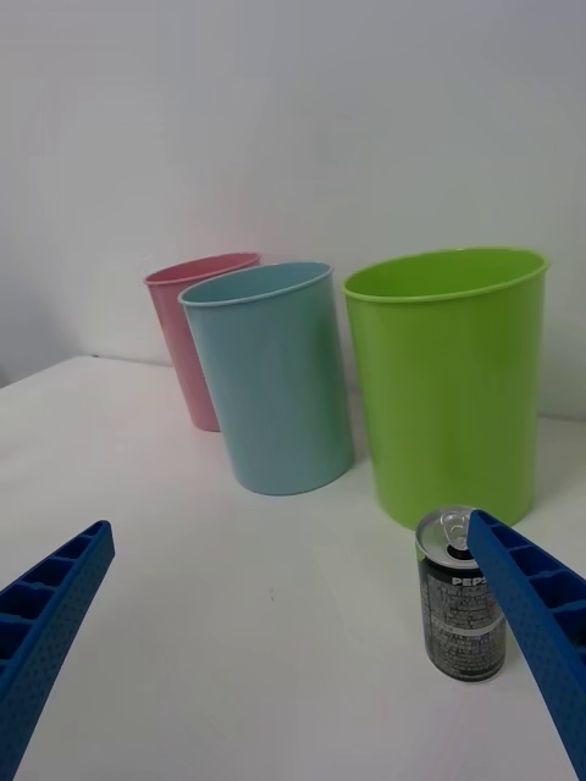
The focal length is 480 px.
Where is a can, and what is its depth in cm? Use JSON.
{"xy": [460, 610], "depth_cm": 27.7}
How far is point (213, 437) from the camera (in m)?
0.674
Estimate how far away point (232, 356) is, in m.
0.461
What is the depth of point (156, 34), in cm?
65.2
